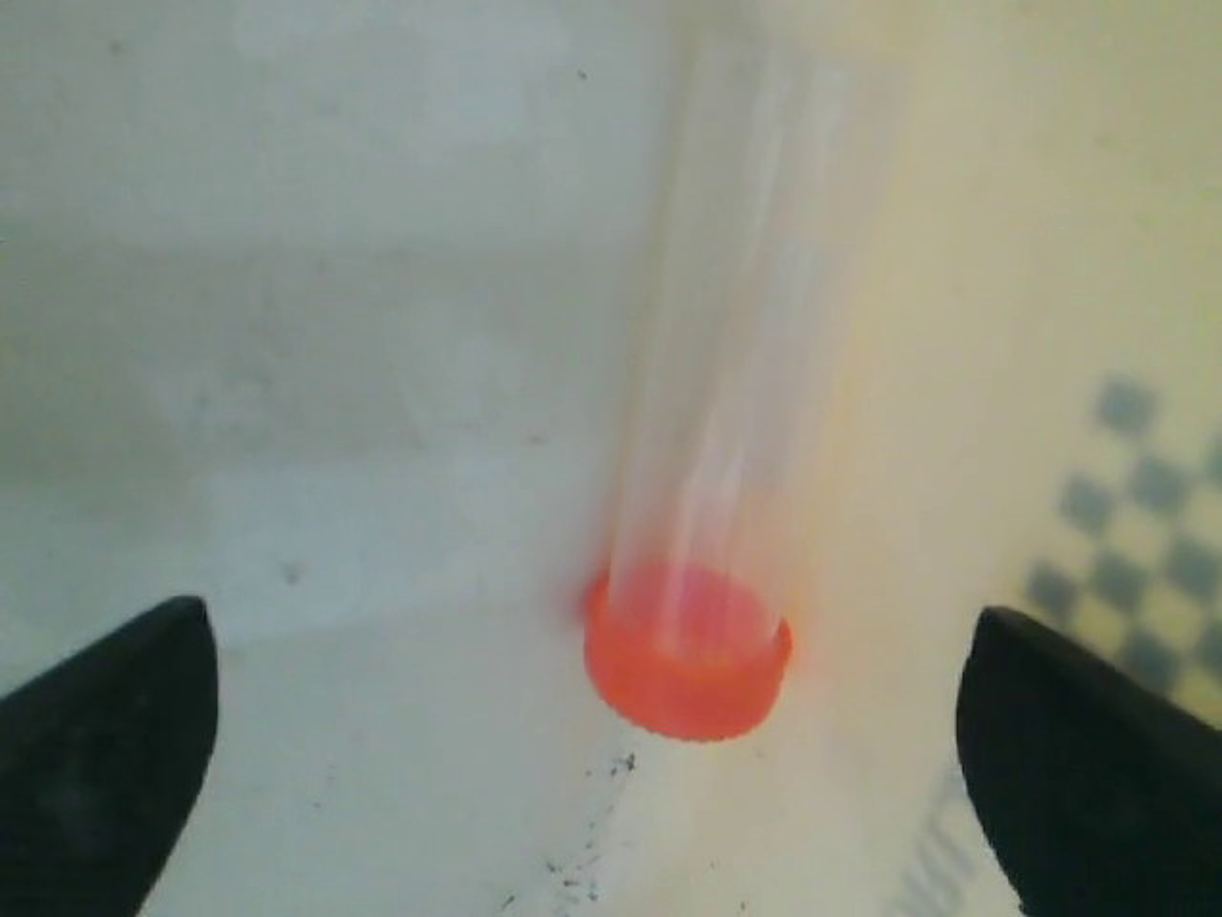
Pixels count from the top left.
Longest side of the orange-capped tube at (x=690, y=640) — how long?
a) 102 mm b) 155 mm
a) 102 mm
